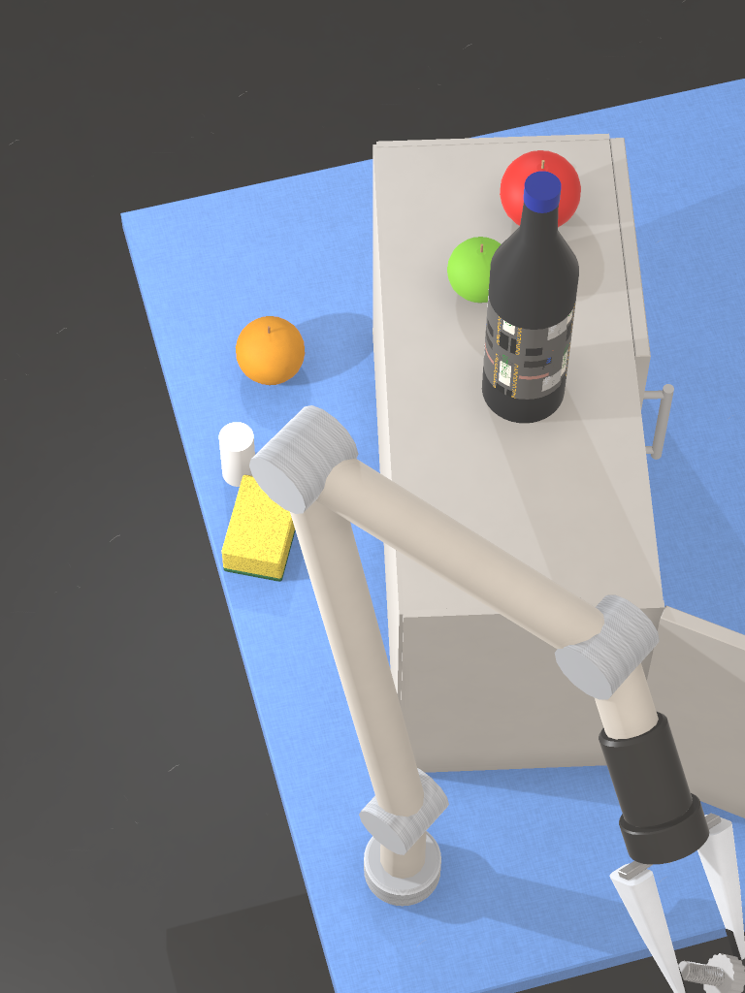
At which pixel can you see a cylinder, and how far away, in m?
(236, 452), 2.553 m

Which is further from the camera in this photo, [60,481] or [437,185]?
[60,481]

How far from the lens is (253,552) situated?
8.285 feet

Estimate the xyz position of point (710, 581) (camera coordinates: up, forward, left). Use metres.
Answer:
(-0.087, 2.555, -0.346)

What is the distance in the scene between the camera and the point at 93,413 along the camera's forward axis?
3638 mm

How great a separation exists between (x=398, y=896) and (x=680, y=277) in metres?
0.80

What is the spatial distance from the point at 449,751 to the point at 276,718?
0.18 m

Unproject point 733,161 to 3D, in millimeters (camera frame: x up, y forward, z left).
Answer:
(381, 2833, -410)

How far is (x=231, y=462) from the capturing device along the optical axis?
2.57 metres

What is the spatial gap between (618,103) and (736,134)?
110.3cm

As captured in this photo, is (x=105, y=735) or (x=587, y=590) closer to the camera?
(x=587, y=590)

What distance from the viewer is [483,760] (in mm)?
2428

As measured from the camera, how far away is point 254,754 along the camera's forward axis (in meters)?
3.36

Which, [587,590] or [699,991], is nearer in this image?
[587,590]

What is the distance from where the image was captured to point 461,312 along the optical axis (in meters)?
2.33

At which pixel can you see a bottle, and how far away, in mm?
(531, 310), 2114 mm

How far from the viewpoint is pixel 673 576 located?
8.392ft

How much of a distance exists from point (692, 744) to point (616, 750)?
0.41 metres

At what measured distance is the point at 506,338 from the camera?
7.093 feet
